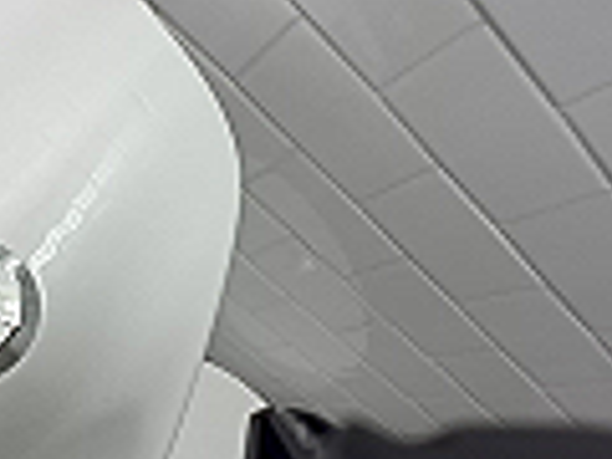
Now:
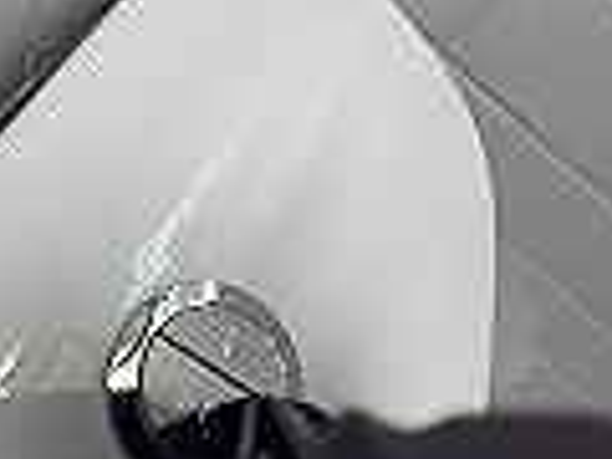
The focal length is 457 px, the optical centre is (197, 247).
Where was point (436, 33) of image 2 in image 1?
[217, 62]
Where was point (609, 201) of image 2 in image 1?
[342, 208]
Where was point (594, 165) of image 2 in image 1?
[330, 179]
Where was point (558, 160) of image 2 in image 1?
[308, 174]
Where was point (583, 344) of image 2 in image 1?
[342, 322]
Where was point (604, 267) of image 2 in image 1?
[346, 260]
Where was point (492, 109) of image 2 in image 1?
[261, 129]
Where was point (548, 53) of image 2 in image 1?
[293, 90]
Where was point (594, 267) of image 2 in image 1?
[340, 260]
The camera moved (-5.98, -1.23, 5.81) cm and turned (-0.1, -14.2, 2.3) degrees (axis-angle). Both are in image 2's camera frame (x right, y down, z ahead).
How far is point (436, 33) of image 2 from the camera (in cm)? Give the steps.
Same point in image 1: (217, 62)
Lens distortion: small
With the camera's turn undone = (217, 62) rotated by (0.1, 14.2, -2.3) degrees = (326, 50)
Disparity in x = 326 - 436 = -110 px
Pixels from centre = 326 - 197 = 129 px
Depth = (focal length · move right - pixels from centre · move ahead) / disparity = (457 · (-5.98) - 129 · 5.81) / (-110) = (-2732.86 - 749.49) / (-110) = -3482.35 / (-110) = 31.7 cm
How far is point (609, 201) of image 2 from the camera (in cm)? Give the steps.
Same point in image 1: (342, 208)
Lens distortion: small
With the camera's turn undone = (342, 208) rotated by (0.1, 14.2, -2.3) degrees = (478, 193)
Disparity in x = 478 - 609 = -131 px
Pixels from centre = 478 - 197 = 281 px
Depth = (focal length · move right - pixels from centre · move ahead) / disparity = (457 · (-5.98) - 281 · 5.81) / (-131) = (-2732.86 - 1632.61) / (-131) = -4365.47 / (-131) = 33.3 cm
